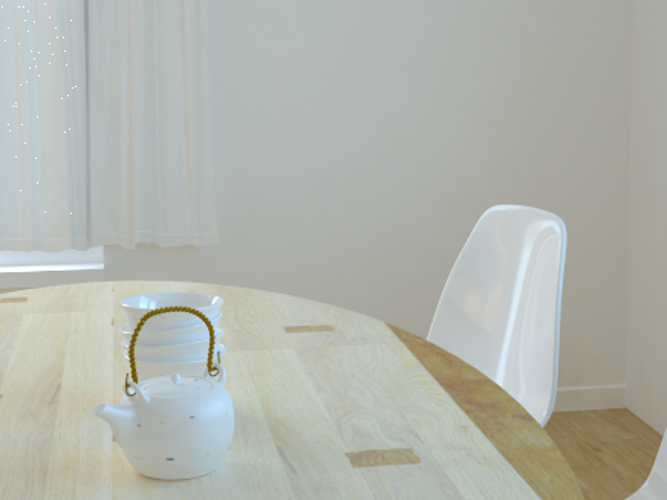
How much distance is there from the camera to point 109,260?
13.8ft

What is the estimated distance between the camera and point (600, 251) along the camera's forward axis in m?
4.45

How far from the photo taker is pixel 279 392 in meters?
2.09

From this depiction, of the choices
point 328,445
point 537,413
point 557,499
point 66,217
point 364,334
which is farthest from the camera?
point 66,217

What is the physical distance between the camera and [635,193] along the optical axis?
14.4 ft

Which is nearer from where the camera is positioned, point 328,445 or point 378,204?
point 328,445

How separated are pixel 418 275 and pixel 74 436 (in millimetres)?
2561

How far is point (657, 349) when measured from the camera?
4.25 metres

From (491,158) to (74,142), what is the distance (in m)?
1.32

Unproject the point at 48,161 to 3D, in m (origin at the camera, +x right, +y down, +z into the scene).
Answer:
(-0.84, -0.26, 4.01)

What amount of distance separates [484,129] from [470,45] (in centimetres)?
27

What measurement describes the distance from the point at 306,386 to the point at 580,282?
2479 mm

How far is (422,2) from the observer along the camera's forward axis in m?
4.22

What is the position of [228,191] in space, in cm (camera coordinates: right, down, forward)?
(-33, -18, 422)

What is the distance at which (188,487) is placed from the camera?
1.68 m

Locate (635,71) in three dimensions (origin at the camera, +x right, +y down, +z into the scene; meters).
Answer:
(0.98, -0.58, 4.33)

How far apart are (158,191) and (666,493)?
7.31ft

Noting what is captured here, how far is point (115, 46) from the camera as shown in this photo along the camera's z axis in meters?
4.02

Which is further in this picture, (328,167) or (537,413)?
(328,167)

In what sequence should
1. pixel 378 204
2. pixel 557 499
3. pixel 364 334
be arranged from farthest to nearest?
1. pixel 378 204
2. pixel 364 334
3. pixel 557 499

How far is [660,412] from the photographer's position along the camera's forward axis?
4251 mm

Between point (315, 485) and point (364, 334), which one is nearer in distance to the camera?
point (315, 485)

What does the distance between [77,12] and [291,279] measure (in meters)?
1.06
